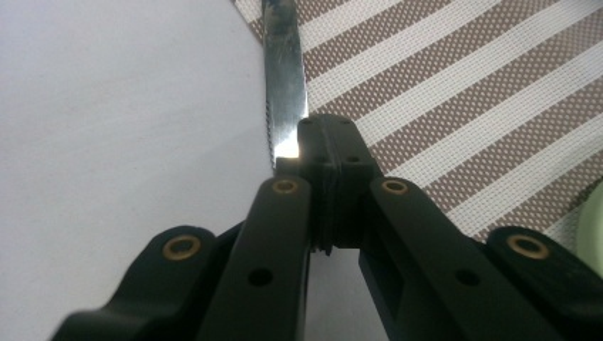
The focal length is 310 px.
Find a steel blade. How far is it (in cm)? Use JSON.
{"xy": [283, 78], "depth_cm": 11.5}
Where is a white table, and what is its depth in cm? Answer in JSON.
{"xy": [121, 107], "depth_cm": 11.5}
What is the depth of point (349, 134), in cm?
9.4
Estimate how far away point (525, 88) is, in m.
0.117
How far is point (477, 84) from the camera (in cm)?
11.8
